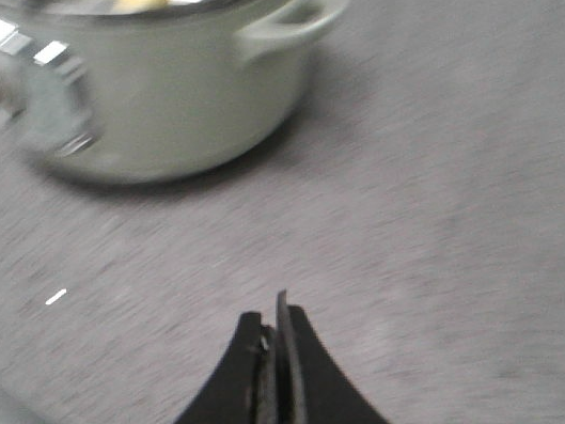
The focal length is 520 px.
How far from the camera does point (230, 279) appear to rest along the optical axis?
1.117 ft

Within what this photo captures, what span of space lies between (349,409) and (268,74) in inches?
11.88

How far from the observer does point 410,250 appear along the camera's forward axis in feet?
1.20

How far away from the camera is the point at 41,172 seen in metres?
0.39

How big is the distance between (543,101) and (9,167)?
1.504ft

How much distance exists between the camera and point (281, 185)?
400 mm

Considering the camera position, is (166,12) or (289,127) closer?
(166,12)

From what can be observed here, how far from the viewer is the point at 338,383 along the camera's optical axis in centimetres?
8.3

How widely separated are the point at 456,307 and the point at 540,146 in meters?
0.19

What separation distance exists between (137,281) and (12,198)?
0.403 feet

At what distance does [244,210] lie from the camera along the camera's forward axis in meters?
0.38

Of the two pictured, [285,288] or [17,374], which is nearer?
[17,374]

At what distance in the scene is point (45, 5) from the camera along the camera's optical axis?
11.13 inches

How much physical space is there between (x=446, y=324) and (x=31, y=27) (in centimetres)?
29.6

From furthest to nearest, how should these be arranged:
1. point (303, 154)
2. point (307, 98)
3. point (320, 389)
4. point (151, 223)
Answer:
1. point (307, 98)
2. point (303, 154)
3. point (151, 223)
4. point (320, 389)

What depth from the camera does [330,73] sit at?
1.659 feet

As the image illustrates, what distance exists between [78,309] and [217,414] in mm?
272

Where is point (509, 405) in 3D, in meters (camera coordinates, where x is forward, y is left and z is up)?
(0.296, -0.124, -0.105)

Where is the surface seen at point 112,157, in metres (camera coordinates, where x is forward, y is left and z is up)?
(0.344, 0.112, 0.036)

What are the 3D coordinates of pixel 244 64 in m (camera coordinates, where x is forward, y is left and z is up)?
(0.330, 0.024, 0.093)

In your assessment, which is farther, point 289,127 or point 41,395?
point 289,127

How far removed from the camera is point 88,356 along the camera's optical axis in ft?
0.98

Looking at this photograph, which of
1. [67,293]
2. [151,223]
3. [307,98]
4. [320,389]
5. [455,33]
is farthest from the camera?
[455,33]
